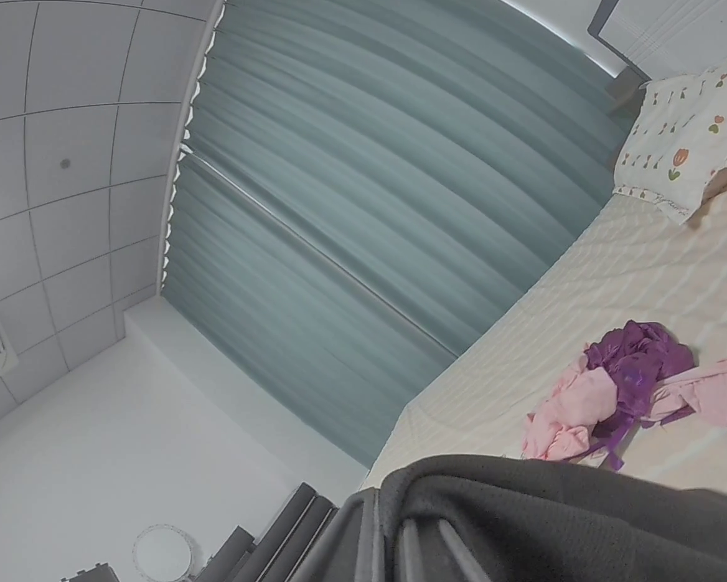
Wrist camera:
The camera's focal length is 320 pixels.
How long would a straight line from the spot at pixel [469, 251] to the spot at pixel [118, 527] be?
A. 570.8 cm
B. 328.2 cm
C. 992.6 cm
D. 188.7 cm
B
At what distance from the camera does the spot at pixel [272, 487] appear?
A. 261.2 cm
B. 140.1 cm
A
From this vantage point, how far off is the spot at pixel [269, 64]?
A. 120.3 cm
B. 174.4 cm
B
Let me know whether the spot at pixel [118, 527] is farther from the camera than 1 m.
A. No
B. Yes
B
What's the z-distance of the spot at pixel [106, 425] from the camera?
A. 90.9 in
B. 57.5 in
A
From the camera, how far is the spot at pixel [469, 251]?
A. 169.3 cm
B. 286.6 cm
A
